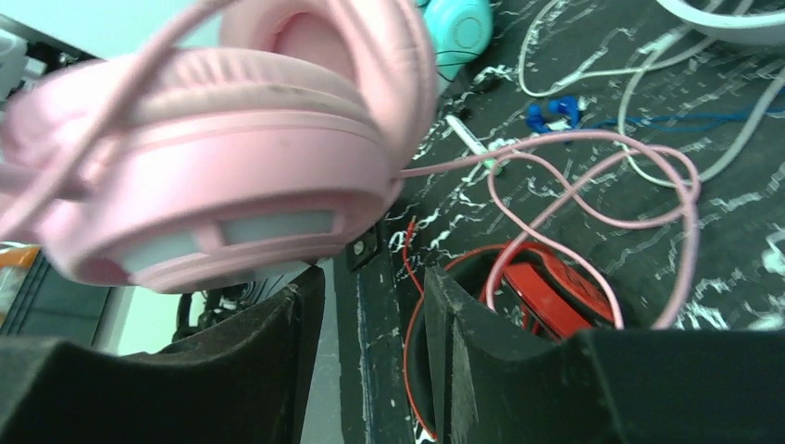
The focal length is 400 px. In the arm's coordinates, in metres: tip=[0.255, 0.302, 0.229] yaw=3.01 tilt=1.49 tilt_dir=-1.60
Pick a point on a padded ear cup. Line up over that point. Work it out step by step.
Padded ear cup: at (243, 184)
Where the gripper would land: (372, 273)
Offset right in the picture: about 0.034 m (as if seen from straight overhead; perspective puts the point's pixel left of the landing spot)
Offset up in the picture: about -0.011 m (as if seen from straight overhead; perspective puts the point's pixel above the landing spot)
Picture right, in the arm's axes = (cos(yaw), sin(yaw)) = (cos(3.01), sin(3.01)) = (-0.991, 0.131)
Picture up, in the arm's axes = (-sin(yaw), cos(yaw)) = (-0.131, -0.991)
Move = offset right * picture right + offset up * picture up = 0.034 * (-0.991, 0.131) + (-0.011) * (-0.131, -0.991) = (-0.032, 0.015) m
Target = tip + move = (0.255, 0.302) + (-0.032, 0.015) = (0.223, 0.317) m
Distance to move = sqrt((-0.032)^2 + 0.015^2) = 0.035 m
Already lined up (within 0.02 m)? 0.035 >= 0.02, so no
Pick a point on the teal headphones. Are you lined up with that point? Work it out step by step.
Teal headphones: at (469, 27)
Where the gripper would land: (372, 273)
Offset right in the picture: about -0.030 m (as if seen from straight overhead; perspective puts the point's pixel right of the landing spot)
Offset up in the picture: about 0.365 m
Picture right, in the arm's axes = (cos(yaw), sin(yaw)) = (cos(3.01), sin(3.01)) = (-0.991, 0.131)
Picture up, in the arm's axes = (-sin(yaw), cos(yaw)) = (-0.131, -0.991)
Move = offset right * picture right + offset up * picture up = -0.030 * (-0.991, 0.131) + 0.365 * (-0.131, -0.991) = (-0.018, -0.366) m
Target = tip + move = (0.255, 0.302) + (-0.018, -0.366) = (0.237, -0.064) m
Distance to move = sqrt((-0.018)^2 + (-0.366)^2) = 0.366 m
Lined up (within 0.02 m)? 0.366 >= 0.02, so no
